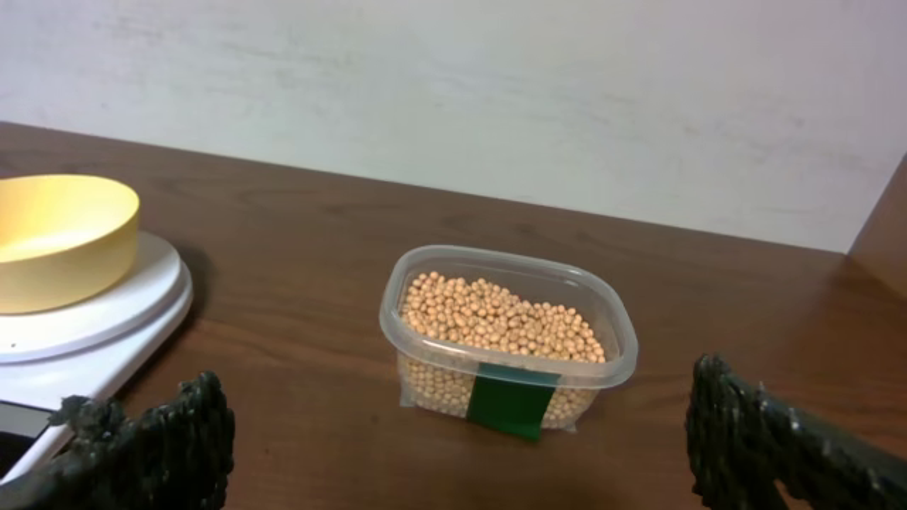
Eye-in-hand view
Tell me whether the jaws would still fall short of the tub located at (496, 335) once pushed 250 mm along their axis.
nope

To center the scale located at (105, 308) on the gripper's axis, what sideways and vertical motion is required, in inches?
left by 8.6 and down by 3.2

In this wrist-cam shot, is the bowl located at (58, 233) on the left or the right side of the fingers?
left

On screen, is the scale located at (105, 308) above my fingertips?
yep

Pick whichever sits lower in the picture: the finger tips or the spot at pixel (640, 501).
the spot at pixel (640, 501)

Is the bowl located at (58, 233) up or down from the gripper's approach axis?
down

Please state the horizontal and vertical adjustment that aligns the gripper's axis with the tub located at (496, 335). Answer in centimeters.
right by 2.9 and down by 9.9

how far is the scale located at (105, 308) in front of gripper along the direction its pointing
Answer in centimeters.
17.4

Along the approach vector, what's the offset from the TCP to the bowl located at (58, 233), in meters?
0.233

